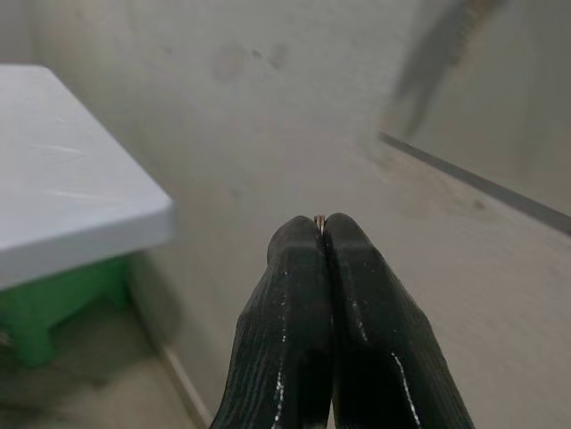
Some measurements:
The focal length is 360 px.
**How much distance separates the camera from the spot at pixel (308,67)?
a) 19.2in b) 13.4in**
b

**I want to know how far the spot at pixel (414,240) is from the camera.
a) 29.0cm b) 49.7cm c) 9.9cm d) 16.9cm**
a

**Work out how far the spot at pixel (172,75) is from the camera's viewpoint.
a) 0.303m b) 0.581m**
b

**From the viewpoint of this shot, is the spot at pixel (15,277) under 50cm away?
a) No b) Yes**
b

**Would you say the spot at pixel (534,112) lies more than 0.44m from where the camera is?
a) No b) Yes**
a

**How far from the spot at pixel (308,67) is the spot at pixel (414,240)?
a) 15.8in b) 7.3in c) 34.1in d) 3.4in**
b

